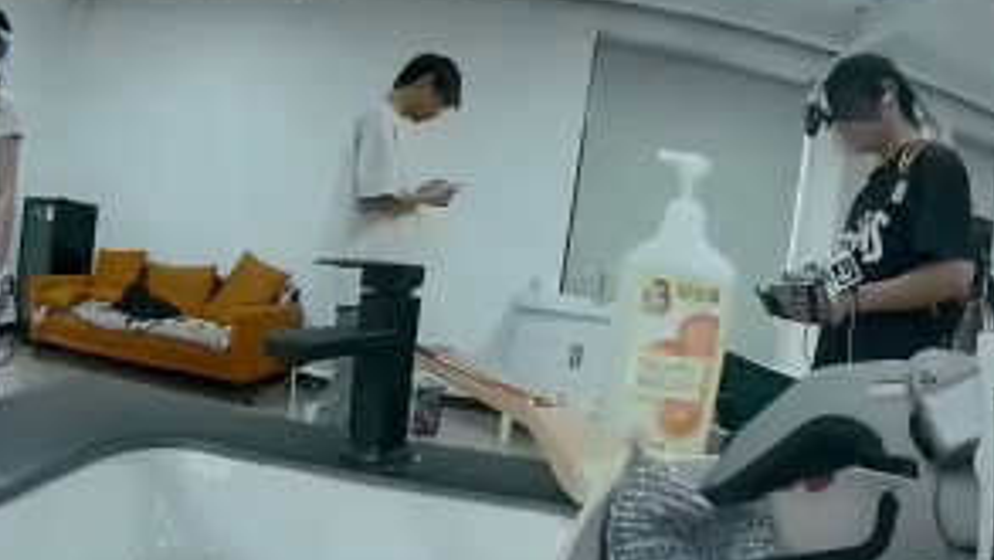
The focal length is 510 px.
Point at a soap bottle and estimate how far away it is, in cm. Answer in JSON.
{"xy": [673, 283], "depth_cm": 40.4}
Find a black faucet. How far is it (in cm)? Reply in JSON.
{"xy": [378, 337], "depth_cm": 41.3}
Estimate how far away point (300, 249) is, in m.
3.09
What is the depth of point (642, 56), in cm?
311.6
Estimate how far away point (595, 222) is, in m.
3.22
